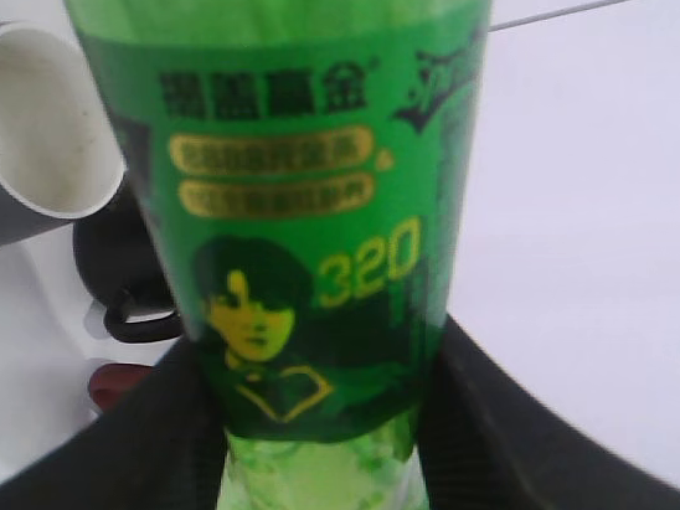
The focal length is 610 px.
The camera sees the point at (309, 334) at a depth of 8.2 centimetres.
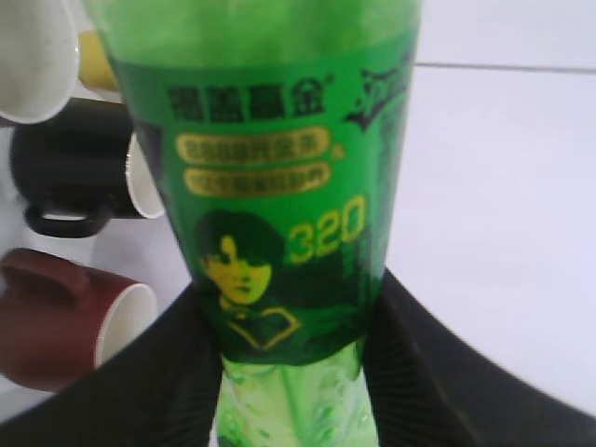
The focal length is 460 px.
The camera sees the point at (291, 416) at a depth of 10.9 centimetres.
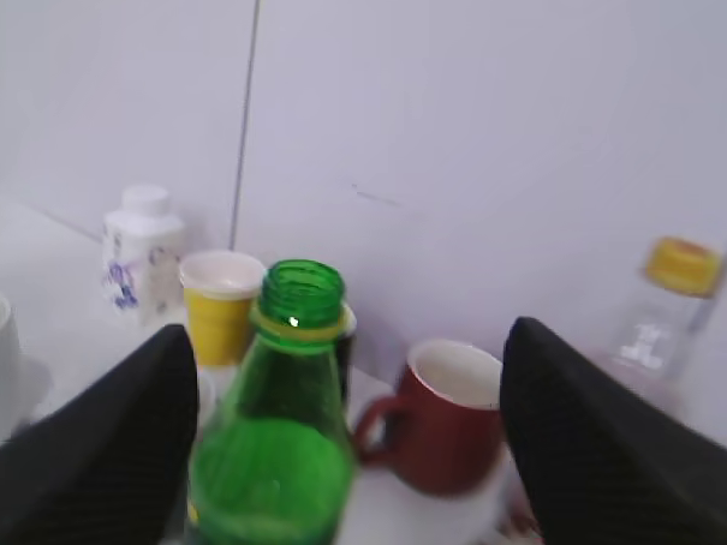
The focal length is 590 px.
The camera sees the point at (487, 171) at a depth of 45.3 centimetres.
